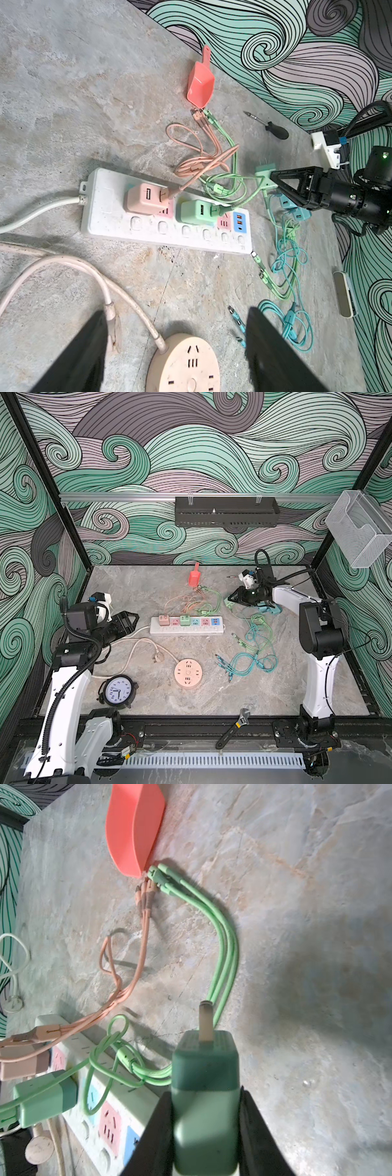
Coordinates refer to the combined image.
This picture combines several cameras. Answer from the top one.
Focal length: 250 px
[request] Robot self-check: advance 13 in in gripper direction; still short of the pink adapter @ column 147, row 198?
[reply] no
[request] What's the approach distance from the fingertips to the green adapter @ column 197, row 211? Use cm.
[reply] 21.4 cm
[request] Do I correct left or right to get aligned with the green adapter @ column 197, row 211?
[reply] right
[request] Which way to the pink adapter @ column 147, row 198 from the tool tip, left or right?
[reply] left
